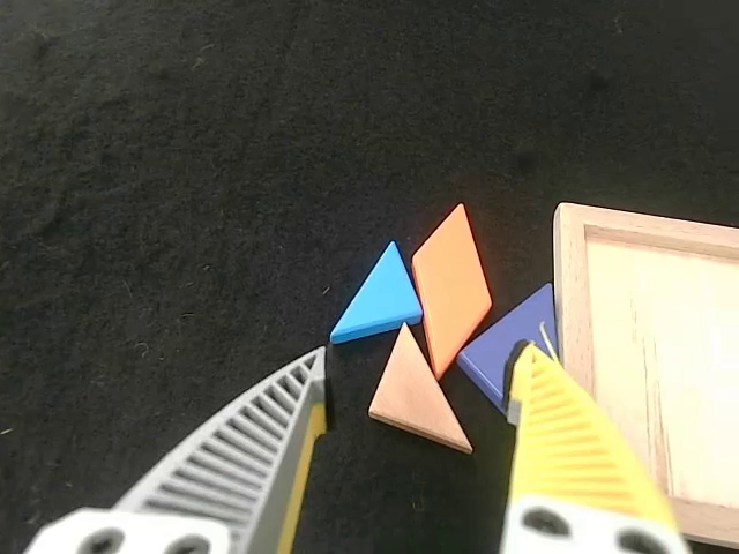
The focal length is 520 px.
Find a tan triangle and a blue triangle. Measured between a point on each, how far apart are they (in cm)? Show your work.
Tan triangle: at (418, 395), depth ≈ 17.2 cm
Blue triangle: at (377, 302), depth ≈ 18.7 cm
Offset in the image plane ≈ 3.2 cm
Depth offset = 18.7 − 17.2 = 1.5 cm
Straight-line distance = √(offset in the image plane² + depth offset²) = √(3.2² + 1.5²) = 3.5 cm
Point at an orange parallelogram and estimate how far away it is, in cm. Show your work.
Location: (449, 286)
Opposite edges: (419, 297), (486, 283)
Span in the image = √((486 − 419)² + (297 − 283)²) = 68 px
True span ≈ 2.5 cm
Depth = focal length × true span / span in the image = 520 × 2.5 / 68 = 19.1 cm
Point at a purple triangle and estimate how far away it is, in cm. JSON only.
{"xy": [494, 349], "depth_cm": 18.0}
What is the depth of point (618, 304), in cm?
19.5
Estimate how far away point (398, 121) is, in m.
0.245
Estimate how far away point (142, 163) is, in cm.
22.9
